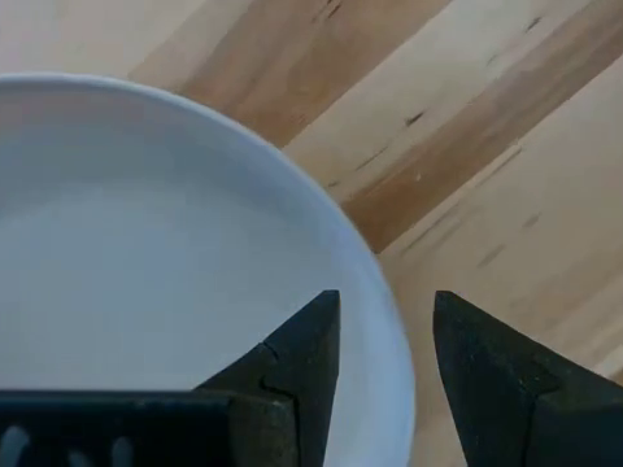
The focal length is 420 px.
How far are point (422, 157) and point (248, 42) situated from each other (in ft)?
0.20

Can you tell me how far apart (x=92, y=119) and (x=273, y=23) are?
5.7cm

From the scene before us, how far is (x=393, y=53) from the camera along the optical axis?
0.12 m

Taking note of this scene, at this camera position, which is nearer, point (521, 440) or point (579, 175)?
point (521, 440)

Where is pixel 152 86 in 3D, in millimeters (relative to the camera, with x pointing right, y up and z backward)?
(-45, 42, -126)

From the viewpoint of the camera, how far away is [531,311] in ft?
0.44

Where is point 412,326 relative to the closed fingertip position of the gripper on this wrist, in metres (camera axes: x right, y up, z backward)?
(0.012, -0.011, -0.029)

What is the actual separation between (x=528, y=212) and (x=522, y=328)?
0.131 ft

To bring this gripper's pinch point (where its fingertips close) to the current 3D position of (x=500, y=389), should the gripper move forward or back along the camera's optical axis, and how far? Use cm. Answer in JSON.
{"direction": "back", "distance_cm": 4.1}

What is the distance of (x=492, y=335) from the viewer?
0.248ft

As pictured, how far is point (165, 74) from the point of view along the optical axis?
125 mm

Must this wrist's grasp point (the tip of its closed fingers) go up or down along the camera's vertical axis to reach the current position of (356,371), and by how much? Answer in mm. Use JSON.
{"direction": "down", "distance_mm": 25}

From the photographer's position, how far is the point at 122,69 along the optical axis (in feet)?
0.41

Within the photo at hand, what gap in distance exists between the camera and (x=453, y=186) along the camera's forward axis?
12.6cm

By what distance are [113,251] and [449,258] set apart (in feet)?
0.35

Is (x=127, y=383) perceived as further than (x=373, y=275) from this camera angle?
Yes

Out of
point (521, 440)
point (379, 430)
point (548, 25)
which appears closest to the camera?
point (521, 440)

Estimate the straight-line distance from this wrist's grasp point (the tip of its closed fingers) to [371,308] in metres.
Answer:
0.02

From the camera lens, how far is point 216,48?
123 mm

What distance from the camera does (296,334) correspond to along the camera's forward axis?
7.8 cm

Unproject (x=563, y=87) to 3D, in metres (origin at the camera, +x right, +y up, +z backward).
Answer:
(0.075, 0.044, -0.118)

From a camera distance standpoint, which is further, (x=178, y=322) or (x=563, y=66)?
(x=178, y=322)

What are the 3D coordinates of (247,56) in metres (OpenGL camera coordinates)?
(-0.018, 0.051, -0.122)

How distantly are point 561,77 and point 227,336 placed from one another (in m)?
0.13

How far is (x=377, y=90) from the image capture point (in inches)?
4.80

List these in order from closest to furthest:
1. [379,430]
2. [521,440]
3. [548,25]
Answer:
[521,440], [548,25], [379,430]

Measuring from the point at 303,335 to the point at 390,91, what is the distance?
7.9 centimetres
